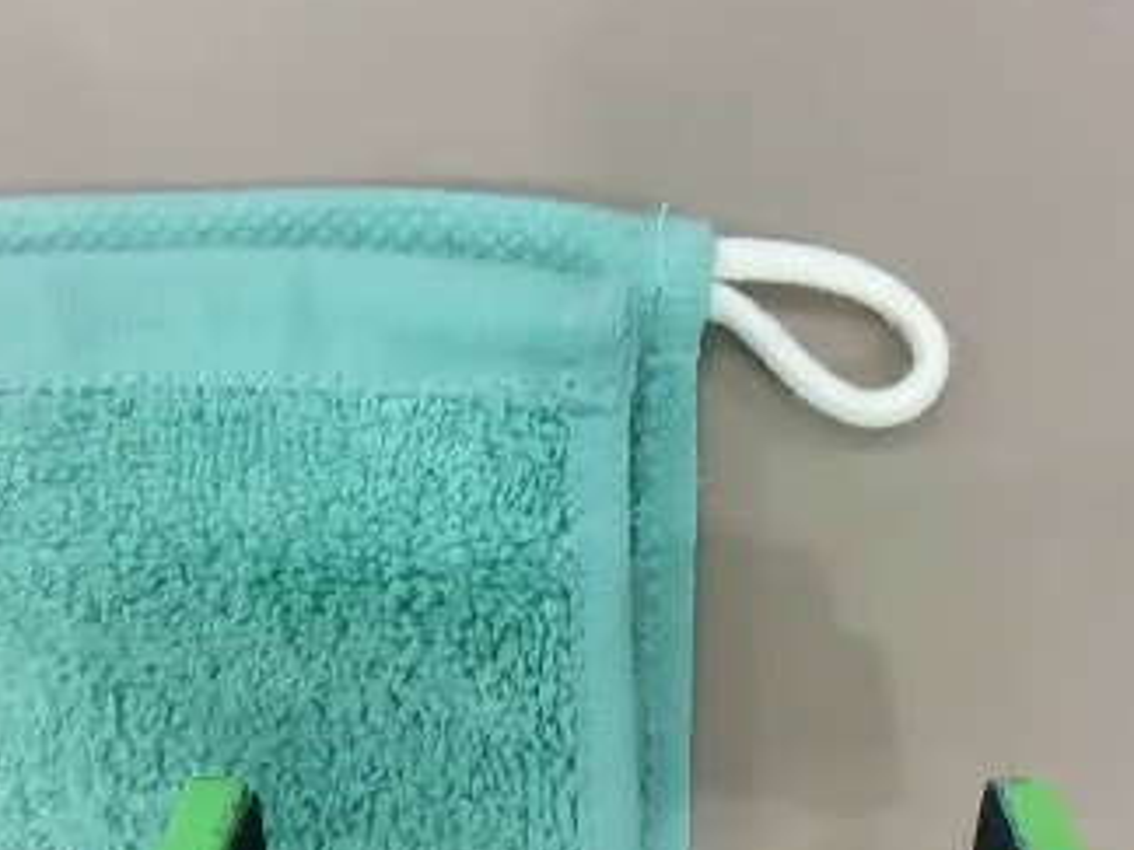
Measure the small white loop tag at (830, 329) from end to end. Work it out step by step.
Actual span ≈ 3.1 cm
Opposite edges: (716, 266), (940, 390)
Span in pixels = sqrt((940 - 716)^2 + (390 - 266)^2) = 256 px
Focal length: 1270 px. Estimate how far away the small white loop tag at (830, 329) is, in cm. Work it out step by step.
Depth = focal length * actual span / span in pixels = 1270 * 3.1 / 256 = 15.4 cm
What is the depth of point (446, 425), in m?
0.152
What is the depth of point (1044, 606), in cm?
15.6
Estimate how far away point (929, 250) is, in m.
0.151
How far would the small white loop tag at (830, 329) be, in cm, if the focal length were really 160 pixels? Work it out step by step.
Depth = focal length * actual span / span in pixels = 160 * 3.1 / 256 = 1.9 cm
